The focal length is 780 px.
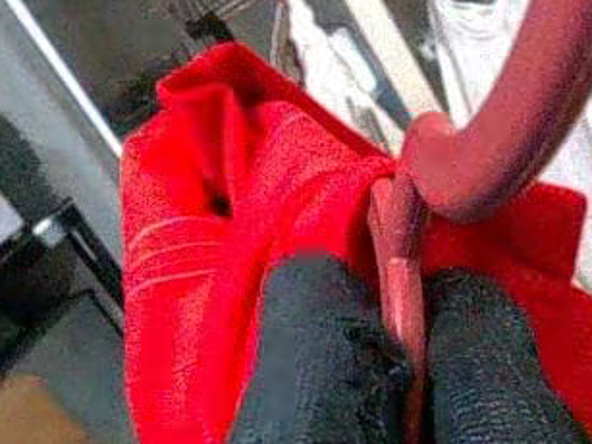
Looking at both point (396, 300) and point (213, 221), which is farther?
point (213, 221)

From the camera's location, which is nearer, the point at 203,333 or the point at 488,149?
the point at 488,149

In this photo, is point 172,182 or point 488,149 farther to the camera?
point 172,182

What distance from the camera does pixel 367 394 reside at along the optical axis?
0.066 meters

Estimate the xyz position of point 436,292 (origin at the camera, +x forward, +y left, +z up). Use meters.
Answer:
(0.085, -0.016, -0.008)

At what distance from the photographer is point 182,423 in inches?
5.31

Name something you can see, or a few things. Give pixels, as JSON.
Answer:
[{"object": "hanger", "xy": [558, 24]}]

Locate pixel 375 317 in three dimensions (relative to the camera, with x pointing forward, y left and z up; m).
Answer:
(0.078, -0.008, -0.010)

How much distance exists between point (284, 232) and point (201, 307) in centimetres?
3.8

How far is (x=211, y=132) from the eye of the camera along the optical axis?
0.180m

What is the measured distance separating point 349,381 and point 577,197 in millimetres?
65

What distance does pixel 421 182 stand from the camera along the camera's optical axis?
72mm

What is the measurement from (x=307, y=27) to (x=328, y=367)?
859 mm

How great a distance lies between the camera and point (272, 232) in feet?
0.389

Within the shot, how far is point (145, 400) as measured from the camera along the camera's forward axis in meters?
0.144

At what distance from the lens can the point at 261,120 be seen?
0.174m

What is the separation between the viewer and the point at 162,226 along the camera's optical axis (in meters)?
0.168

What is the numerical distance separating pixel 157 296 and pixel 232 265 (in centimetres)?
3.1
